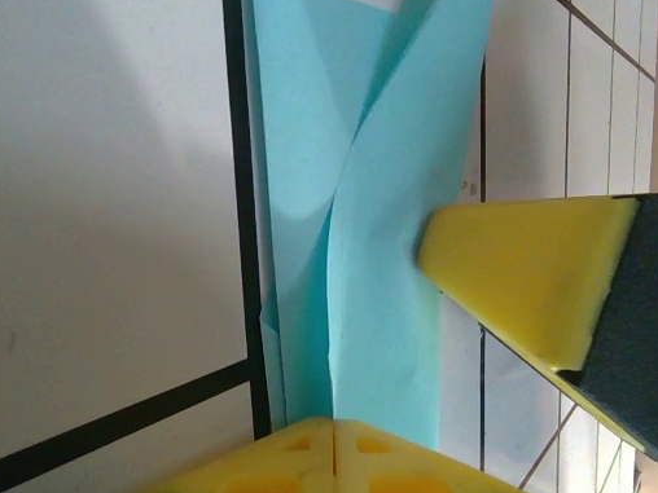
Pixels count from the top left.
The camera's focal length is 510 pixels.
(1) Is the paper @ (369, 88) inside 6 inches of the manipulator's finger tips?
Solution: Yes
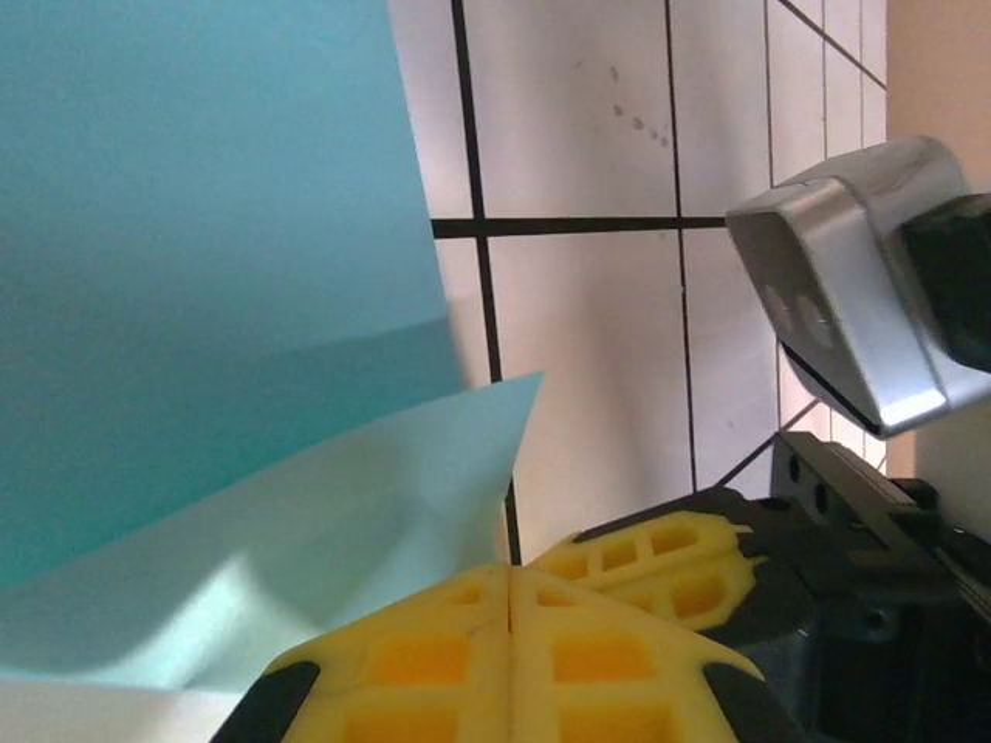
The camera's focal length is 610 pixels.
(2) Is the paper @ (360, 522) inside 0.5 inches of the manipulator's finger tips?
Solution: No
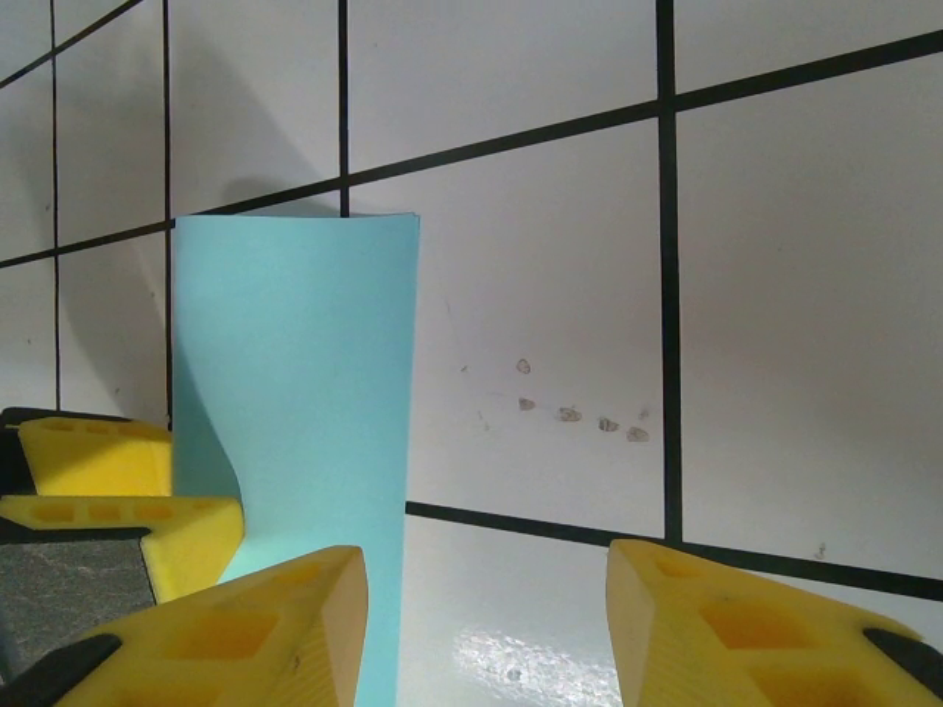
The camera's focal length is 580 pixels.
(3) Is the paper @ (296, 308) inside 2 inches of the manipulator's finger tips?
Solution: No
